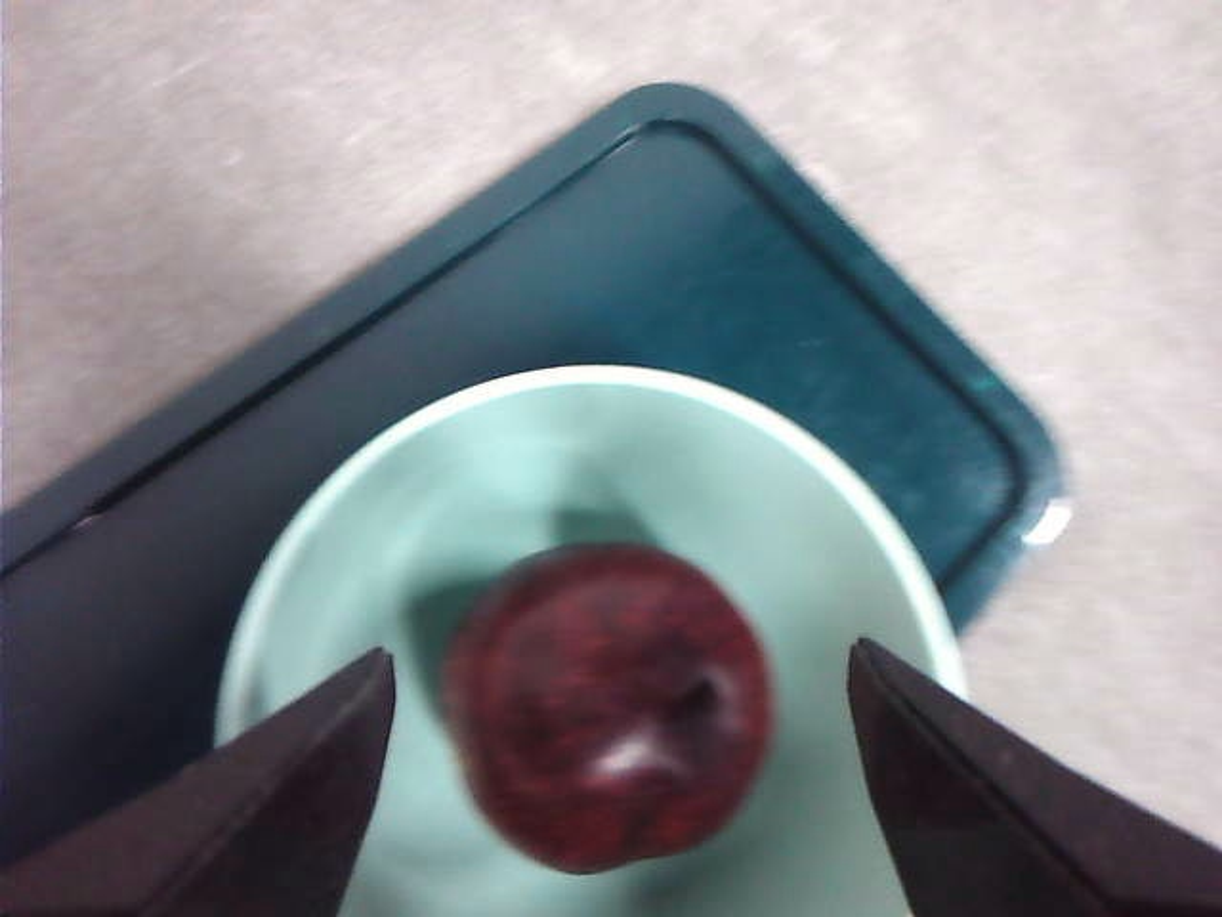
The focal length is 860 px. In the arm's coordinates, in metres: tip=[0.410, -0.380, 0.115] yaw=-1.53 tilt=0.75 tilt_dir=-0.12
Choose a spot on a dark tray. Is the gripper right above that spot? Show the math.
Dark tray: at (659, 239)
Spot straight below the gripper: (611, 689)
Offset right in the picture ≈ 0.019 m
Offset up in the picture ≈ 0.126 m
Picture right, in the arm's axes = (cos(yaw), sin(yaw)) = (cos(-1.53), sin(-1.53)) = (0.041, -0.999)
Picture up, in the arm's axes = (-sin(yaw), cos(yaw)) = (0.999, 0.041)
Move = offset right × picture right + offset up × picture up = 0.019 × (0.041, -0.999) + 0.126 × (0.999, 0.041) = (0.127, -0.014) m
Goal = tip + move = (0.410, -0.380) + (0.127, -0.014) = (0.537, -0.394) m
Length of the move = √(0.127² + (-0.014)²) = 0.128 m
Lined up (within 0.02 m)? 0.128 ≥ 0.02, so no
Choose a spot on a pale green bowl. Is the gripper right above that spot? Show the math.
Pale green bowl: at (527, 463)
Spot straight below the gripper: (611, 689)
Offset right in the picture ≈ -0.015 m
Offset up in the picture ≈ 0.050 m
Picture right, in the arm's axes = (cos(yaw), sin(yaw)) = (cos(-1.53), sin(-1.53)) = (0.041, -0.999)
Picture up, in the arm's axes = (-sin(yaw), cos(yaw)) = (0.999, 0.041)
Move = offset right × picture right + offset up × picture up = -0.015 × (0.041, -0.999) + 0.050 × (0.999, 0.041) = (0.049, 0.017) m
Goal = tip + move = (0.410, -0.380) + (0.049, 0.017) = (0.459, -0.363) m
Length of the move = √(0.049² + 0.017²) = 0.052 m
Lined up (within 0.02 m)? 0.052 ≥ 0.02, so no
